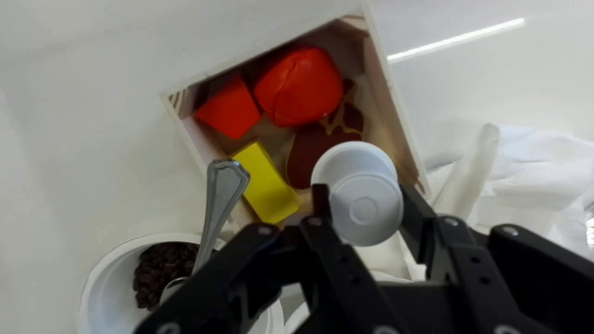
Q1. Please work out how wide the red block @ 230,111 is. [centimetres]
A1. Around 3cm across.

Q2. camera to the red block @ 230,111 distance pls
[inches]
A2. Approximately 9in.

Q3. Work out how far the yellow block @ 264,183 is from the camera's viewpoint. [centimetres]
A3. Depth: 25cm.

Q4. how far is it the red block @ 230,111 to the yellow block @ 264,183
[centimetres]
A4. About 6cm apart.

